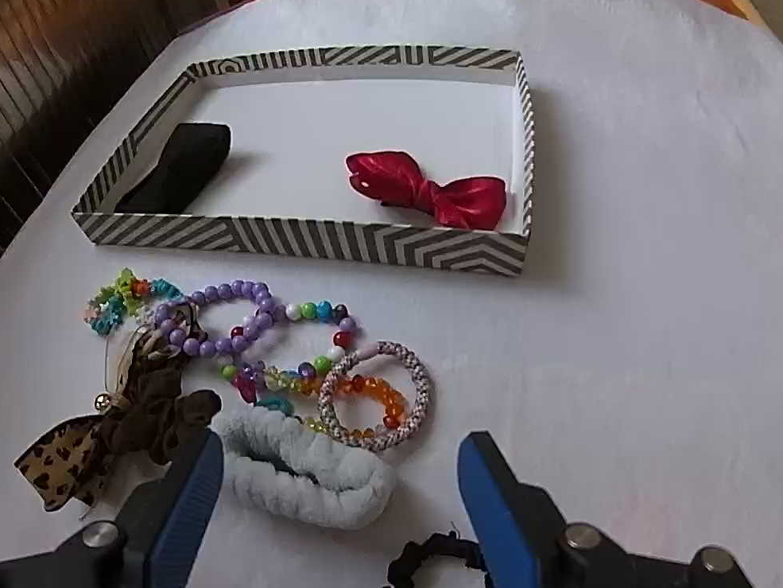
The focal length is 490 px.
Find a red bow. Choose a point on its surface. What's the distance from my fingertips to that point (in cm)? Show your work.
Where the fingertips would meet: at (341, 446), depth ≈ 12.9 cm
Red bow: at (430, 196), depth ≈ 29.0 cm
Forward = object depth − fingertip depth = 29.0 − 12.9 = 16.1 cm
Right of the fingertips ≈ 5.6 cm
Down from the fingertips ≈ -10.8 cm
Straight-line distance = √(forward² + right² + down²) = √(16.1² + 5.6² + (-10.8)²) = 20.2 cm
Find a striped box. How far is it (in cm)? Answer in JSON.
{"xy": [311, 239], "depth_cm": 28.6}
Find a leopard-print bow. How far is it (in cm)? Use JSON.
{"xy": [64, 458], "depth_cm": 21.9}
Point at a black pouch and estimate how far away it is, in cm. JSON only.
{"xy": [180, 176], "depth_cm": 34.1}
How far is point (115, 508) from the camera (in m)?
0.23
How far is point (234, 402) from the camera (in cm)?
25.6
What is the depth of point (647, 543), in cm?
17.5
